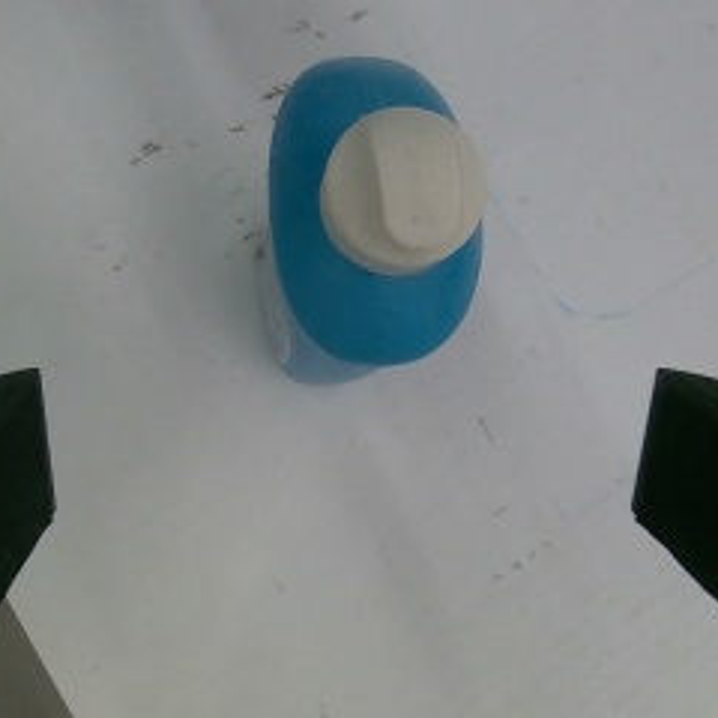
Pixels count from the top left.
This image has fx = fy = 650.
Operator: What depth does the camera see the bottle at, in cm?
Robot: about 12.4 cm
